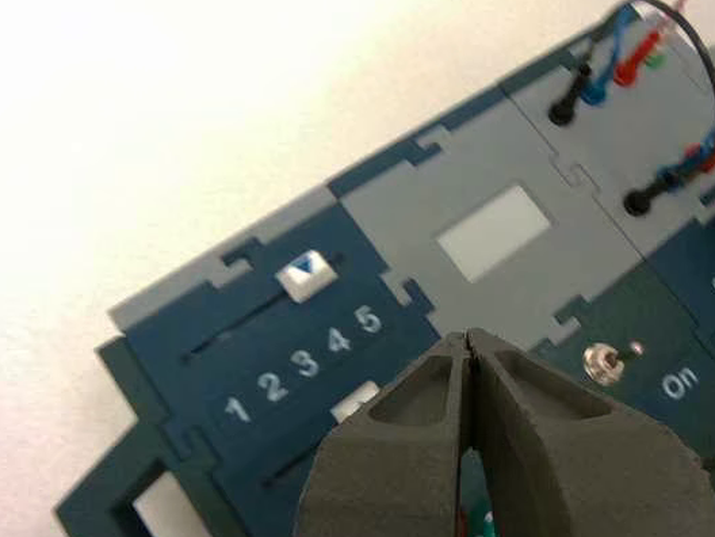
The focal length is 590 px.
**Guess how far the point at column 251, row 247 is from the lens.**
About 9.6 inches

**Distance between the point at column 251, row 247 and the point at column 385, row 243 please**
About 2.2 inches

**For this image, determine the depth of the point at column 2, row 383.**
About 12.2 inches

